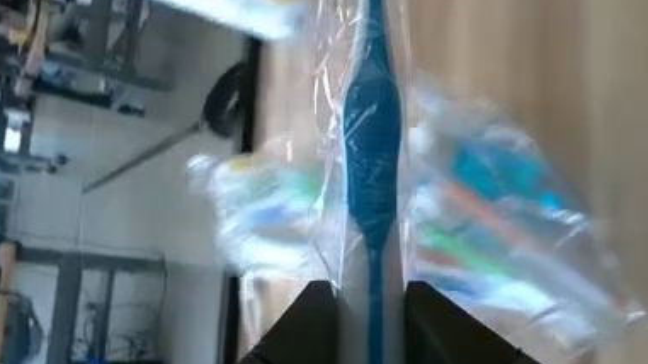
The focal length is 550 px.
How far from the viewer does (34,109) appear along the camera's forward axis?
391.5 centimetres

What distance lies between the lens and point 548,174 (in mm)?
333

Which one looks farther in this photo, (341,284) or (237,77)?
(237,77)

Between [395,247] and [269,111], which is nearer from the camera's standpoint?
[395,247]

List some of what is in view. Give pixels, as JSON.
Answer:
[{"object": "clear wrapper", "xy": [363, 133]}]

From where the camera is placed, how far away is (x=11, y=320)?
3109mm

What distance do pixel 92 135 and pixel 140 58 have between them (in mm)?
789

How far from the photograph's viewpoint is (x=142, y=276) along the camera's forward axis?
3208 millimetres

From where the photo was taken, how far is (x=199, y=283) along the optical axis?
108.14 inches

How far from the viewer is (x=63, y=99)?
4.000m

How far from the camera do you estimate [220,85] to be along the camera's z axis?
68.8cm

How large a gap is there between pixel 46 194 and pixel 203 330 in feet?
6.406

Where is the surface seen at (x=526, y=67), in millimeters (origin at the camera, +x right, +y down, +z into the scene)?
(130, -74, 364)

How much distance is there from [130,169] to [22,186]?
746mm

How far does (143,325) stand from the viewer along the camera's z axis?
121.48 inches

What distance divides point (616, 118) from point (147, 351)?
314.3 centimetres

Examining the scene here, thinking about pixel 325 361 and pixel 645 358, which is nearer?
pixel 325 361

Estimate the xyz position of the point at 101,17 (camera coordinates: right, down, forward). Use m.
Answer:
(-1.613, -1.181, 4.018)
